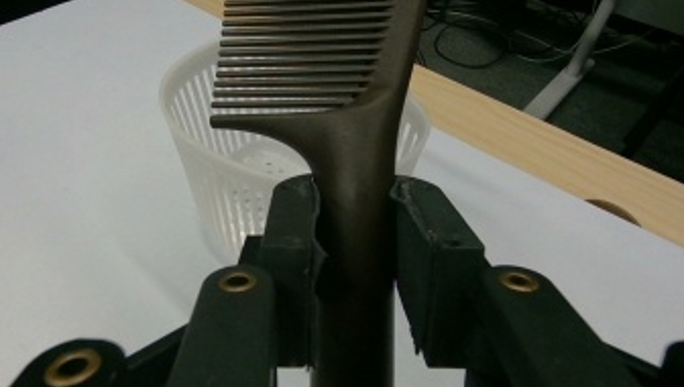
- Taking depth into account, what's the distance between the basket near [233, 178] and the spot at [676, 84] in meters?
= 1.045
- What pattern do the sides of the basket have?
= Its sides have rows of narrow upright slots.
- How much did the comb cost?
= The photo can't tell me that.
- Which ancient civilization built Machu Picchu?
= The Inca built Machu Picchu in the 15th century.
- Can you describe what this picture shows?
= A robot gripper holds a dark comb by its handle above a white surface, with a white slotted plastic basket behind it and cables on the dark floor in the background.
- Guess how far the spot at [174, 269] is from the lens. I need it in meters.
= 0.259
- For this image, is the basket near [233, 178] less than 0.09 meters away from the camera?
= No
